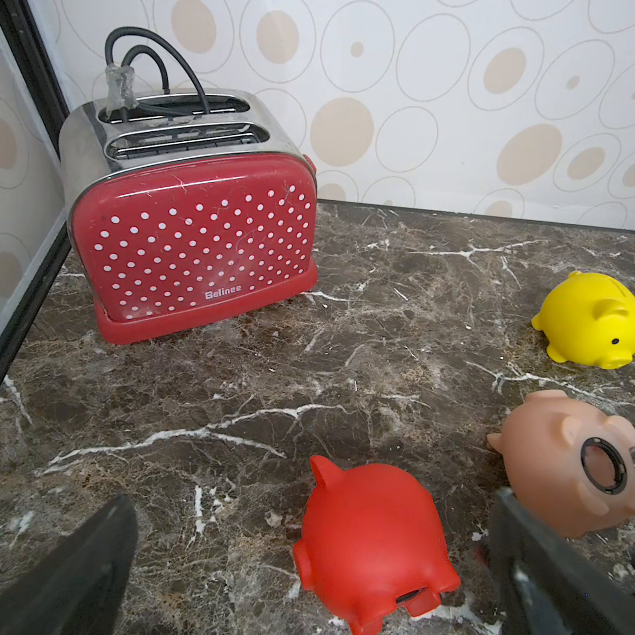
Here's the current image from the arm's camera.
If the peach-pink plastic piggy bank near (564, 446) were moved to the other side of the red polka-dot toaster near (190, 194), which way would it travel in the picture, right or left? Left.
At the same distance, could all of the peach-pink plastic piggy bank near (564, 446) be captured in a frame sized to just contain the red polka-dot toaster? Yes.
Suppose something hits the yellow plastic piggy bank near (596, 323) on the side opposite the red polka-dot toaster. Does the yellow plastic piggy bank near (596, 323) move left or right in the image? Left.
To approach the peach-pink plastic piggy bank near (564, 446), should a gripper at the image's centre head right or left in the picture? Right.
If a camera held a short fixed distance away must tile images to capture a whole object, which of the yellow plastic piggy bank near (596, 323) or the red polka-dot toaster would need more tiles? The red polka-dot toaster.
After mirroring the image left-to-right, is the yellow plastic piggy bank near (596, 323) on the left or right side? Left.
